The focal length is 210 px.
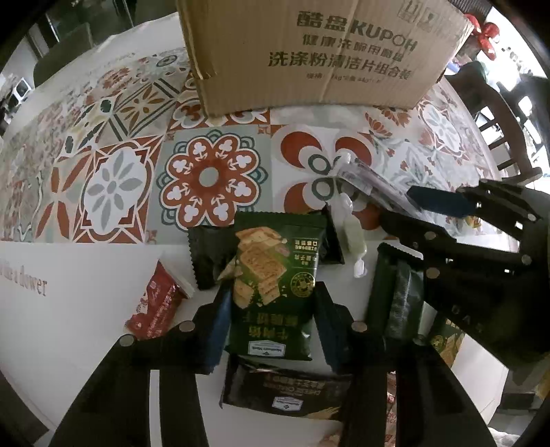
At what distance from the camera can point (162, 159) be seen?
14.4cm

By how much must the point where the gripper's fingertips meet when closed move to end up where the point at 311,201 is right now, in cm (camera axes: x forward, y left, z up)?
(1.0, -2.7, 5.7)

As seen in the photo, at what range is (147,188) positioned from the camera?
0.14 meters

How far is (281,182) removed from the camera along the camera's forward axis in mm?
143

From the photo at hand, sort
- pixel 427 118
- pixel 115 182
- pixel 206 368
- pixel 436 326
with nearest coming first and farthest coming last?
pixel 206 368, pixel 436 326, pixel 115 182, pixel 427 118

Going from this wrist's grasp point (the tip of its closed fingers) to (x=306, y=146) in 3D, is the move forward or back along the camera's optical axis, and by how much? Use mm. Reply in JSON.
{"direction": "forward", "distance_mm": 22}

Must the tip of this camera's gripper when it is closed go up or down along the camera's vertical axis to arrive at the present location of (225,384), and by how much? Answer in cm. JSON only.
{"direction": "down", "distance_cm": 5.7}

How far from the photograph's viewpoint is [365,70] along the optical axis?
120mm

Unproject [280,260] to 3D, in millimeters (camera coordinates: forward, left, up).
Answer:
(111, -4, -14)

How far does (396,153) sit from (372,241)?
0.09m

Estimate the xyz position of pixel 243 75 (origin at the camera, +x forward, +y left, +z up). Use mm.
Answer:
(115, 20, 110)

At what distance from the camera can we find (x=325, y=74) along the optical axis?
125mm

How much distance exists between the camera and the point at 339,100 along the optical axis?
0.519 ft

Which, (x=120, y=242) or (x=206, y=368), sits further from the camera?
(x=120, y=242)

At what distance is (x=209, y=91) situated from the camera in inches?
4.80

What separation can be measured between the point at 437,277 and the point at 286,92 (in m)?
0.16

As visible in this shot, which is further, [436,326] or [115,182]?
[115,182]

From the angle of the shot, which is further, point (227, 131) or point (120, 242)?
point (227, 131)

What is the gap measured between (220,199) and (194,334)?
0.09 meters

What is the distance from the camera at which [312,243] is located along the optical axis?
0.368ft

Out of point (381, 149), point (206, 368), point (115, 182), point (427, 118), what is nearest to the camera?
point (206, 368)

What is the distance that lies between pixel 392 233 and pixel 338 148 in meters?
0.08

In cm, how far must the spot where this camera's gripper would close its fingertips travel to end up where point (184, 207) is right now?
8.0

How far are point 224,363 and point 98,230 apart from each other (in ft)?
0.46

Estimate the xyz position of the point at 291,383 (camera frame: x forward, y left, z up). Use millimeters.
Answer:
(103, -11, -89)

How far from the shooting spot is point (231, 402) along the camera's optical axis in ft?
0.32

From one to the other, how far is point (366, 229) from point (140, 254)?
0.16 meters
